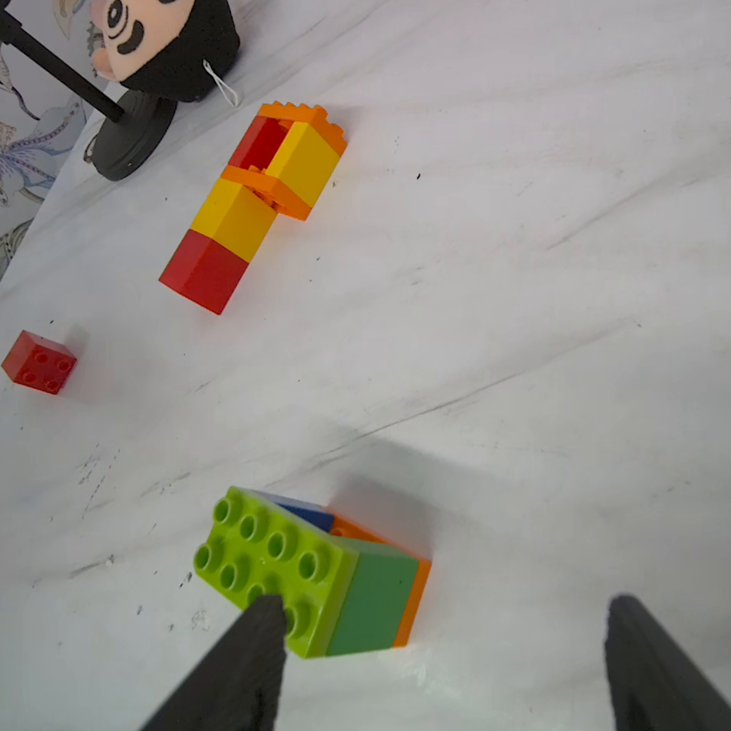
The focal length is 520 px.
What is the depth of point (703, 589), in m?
0.163
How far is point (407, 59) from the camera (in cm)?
34.7
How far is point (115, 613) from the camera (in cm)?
29.3
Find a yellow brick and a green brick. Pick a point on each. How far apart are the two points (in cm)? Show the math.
Yellow brick: at (237, 217), depth: about 33.5 cm
Green brick: at (268, 554), depth: about 17.3 cm
Gap across the image: about 16.0 cm
Depth gap = 33.5 - 17.3 = 16.2 cm
Straight-line distance = sqrt(gap across the image^2 + depth gap^2) = sqrt(16.0^2 + 16.2^2) = 22.8 cm
